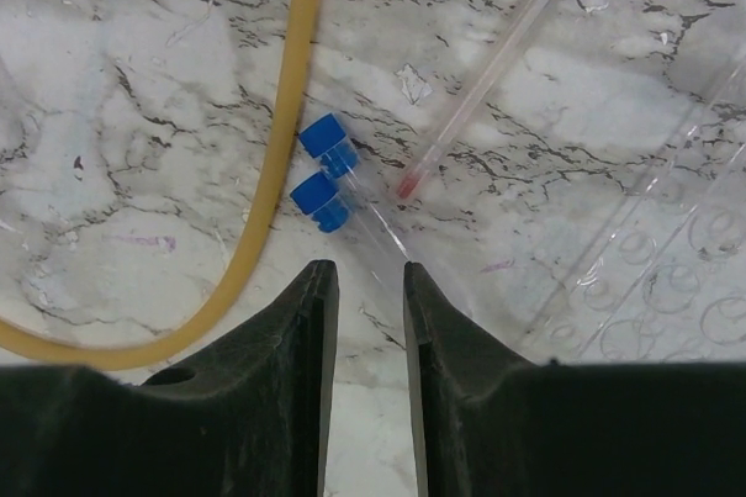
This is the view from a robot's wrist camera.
(1) If the items were numbered upward starting from the bottom of the picture, which of the blue cap near column 317, row 197 or the amber rubber tube near column 26, row 343 gets the larger number?
A. the amber rubber tube
B. the blue cap
Solution: B
(2) If someone named the wrong side of the blue cap near column 317, row 197 for the amber rubber tube near column 26, row 343 from the camera's view, which side would a correction say: left or right?
A. right
B. left
Solution: B
(3) Which direction should a lid resting on the blue cap near column 317, row 197 be shifted in the image to cover the amber rubber tube near column 26, row 343 instead, right or left?
A. right
B. left
Solution: B
